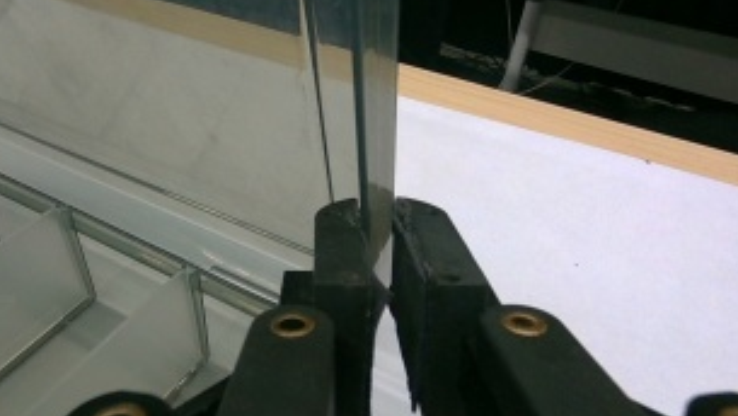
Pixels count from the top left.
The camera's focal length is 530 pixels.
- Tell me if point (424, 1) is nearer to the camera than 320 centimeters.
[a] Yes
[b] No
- [a] Yes
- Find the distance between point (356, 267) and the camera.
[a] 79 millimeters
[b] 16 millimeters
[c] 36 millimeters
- [a] 79 millimeters
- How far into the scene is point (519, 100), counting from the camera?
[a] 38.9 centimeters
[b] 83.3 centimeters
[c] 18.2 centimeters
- [a] 38.9 centimeters
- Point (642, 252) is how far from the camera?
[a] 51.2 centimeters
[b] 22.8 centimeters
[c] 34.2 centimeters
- [b] 22.8 centimeters
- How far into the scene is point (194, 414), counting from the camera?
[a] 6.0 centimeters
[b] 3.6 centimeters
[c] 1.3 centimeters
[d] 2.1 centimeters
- [a] 6.0 centimeters
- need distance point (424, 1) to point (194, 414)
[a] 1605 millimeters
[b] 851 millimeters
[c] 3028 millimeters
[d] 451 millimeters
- [a] 1605 millimeters
